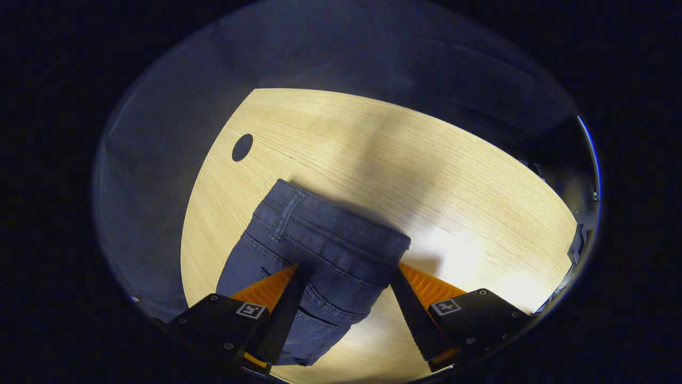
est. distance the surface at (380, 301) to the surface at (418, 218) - 3.9 in.
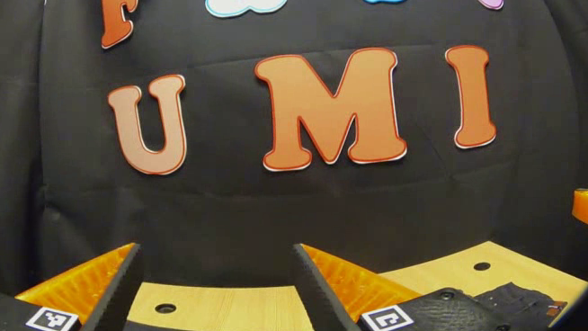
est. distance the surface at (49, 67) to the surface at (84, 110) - 12.2 in.
